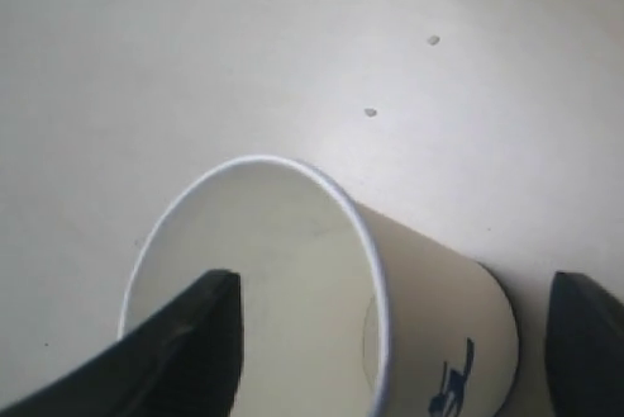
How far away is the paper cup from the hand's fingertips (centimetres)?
1.4 centimeters
